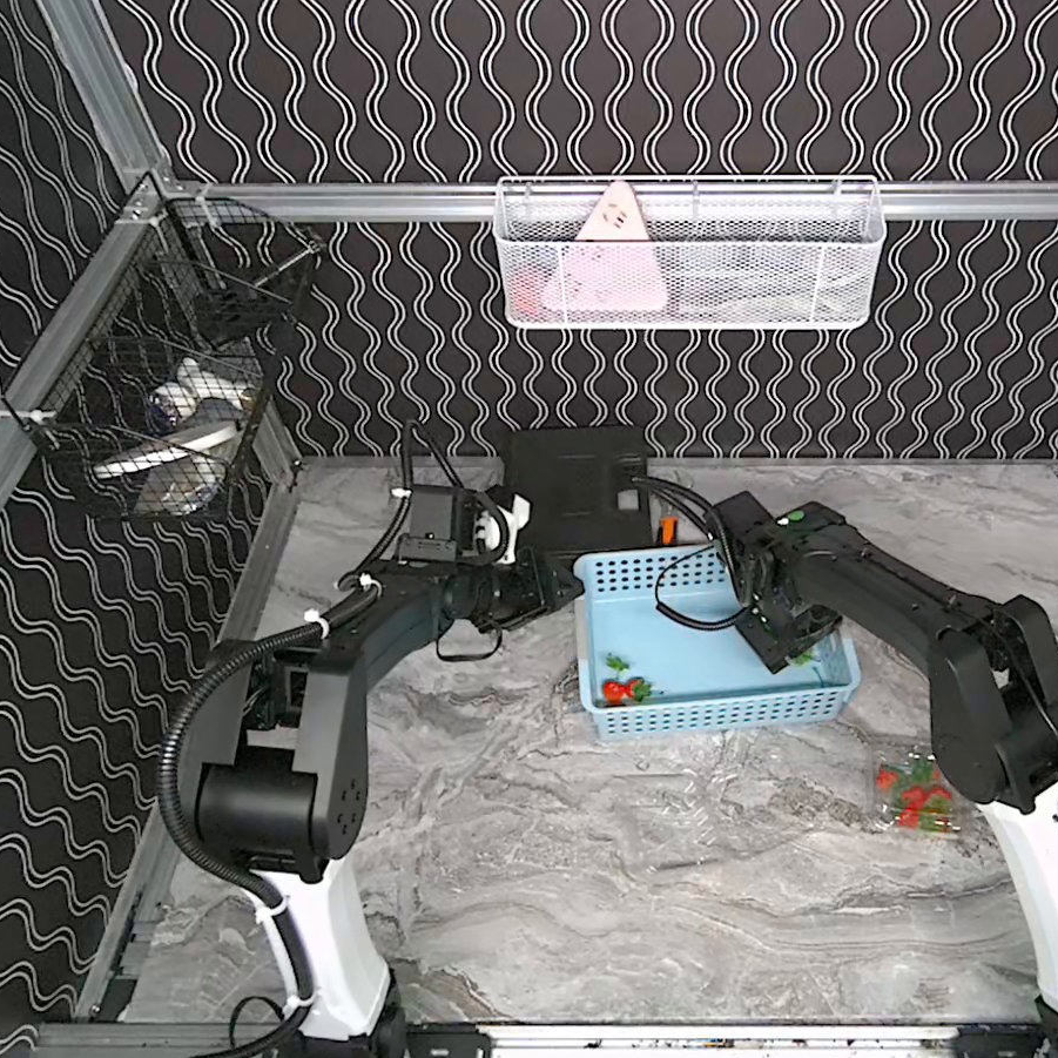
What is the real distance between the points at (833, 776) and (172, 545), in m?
0.785
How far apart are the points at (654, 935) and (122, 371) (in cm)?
78.1
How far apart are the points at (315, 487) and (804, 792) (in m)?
0.764
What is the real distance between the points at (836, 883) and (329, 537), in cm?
75.3
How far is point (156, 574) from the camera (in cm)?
96.5
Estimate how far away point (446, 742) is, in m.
0.964
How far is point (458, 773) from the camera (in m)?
0.940
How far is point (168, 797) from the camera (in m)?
0.468
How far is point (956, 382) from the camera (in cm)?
117.0
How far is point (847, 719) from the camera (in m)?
0.976
